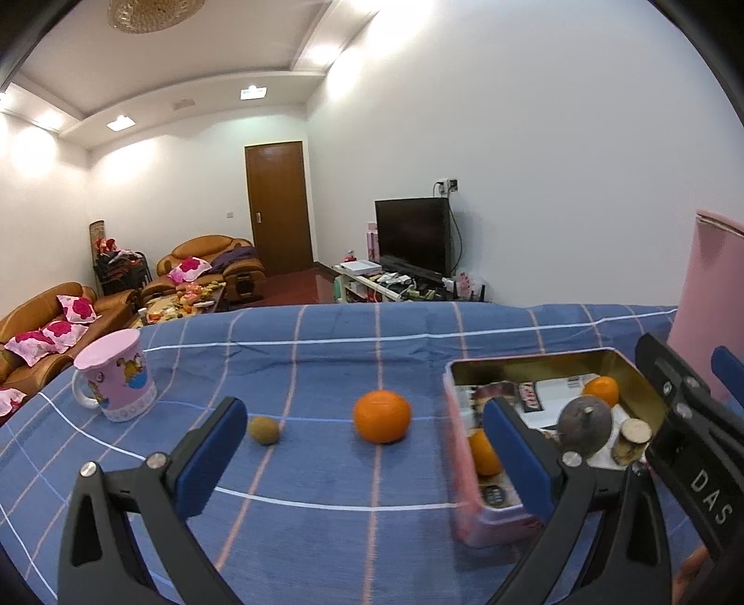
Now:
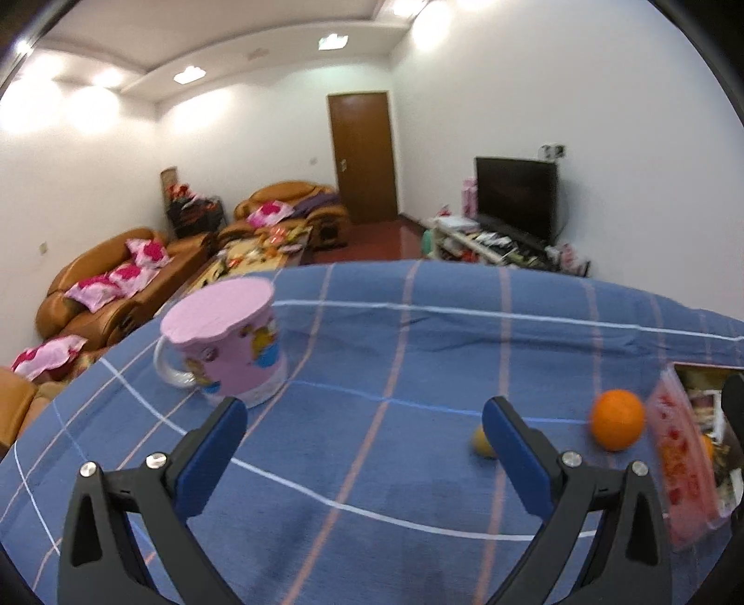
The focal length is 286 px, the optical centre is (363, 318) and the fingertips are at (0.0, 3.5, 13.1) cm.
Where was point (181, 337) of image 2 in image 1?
[83, 366]
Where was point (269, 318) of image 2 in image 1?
[136, 354]
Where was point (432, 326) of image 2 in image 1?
[243, 356]
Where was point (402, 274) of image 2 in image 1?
[229, 320]
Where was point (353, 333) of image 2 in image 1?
[196, 366]
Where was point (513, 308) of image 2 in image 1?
[300, 336]
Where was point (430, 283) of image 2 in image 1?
[245, 324]
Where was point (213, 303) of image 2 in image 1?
[105, 346]
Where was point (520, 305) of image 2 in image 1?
[308, 333]
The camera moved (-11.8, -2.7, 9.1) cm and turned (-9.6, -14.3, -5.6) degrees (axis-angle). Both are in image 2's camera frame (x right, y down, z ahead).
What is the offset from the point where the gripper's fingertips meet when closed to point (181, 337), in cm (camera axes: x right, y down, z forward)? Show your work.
Same point in image 1: (83, 366)
Lens distortion: too large to triangulate
Depth ~ 17.1 cm
Right of the camera ~ -12.8 cm
Down from the camera ~ 1.3 cm
From the fingertips = (right, down, depth) - fingertips = (-12.8, 1.3, 17.1) - (0.0, 3.5, 13.1) = (-12.8, -2.2, 4.0) cm
Would the fingertips close on that exact spot? no
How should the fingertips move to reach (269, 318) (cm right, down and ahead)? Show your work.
Same point in image 1: (136, 354)
Lens distortion: too large to triangulate
Depth ~ 21.3 cm
Right of the camera ~ -7.3 cm
Down from the camera ~ 0.0 cm
From the fingertips = (right, down, depth) - fingertips = (-7.3, 0.0, 21.3) - (0.0, 3.5, 13.1) = (-7.3, -3.5, 8.2) cm
Would the fingertips close on that exact spot? no
